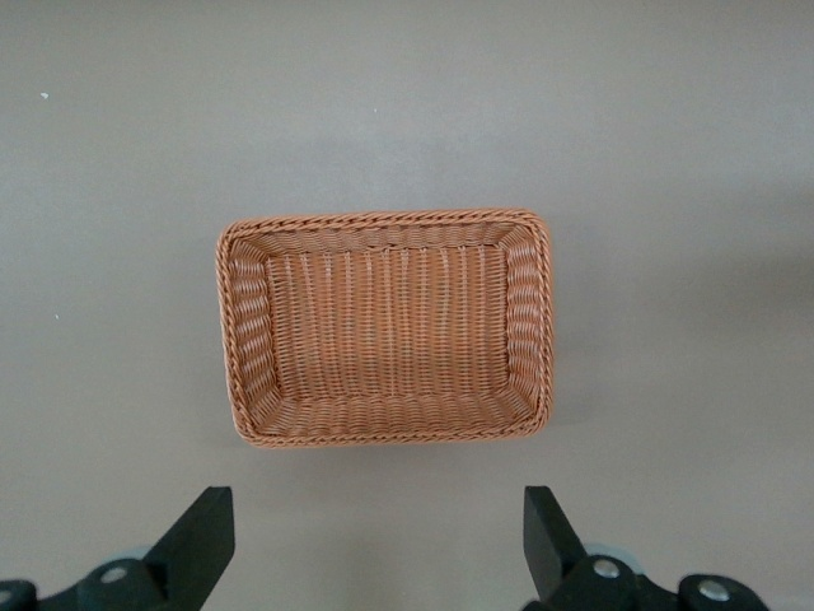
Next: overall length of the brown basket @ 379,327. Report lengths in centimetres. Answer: 34.0 cm.
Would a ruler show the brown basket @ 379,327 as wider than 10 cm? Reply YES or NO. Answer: YES.
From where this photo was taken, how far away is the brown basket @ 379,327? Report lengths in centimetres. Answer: 57.1 cm.
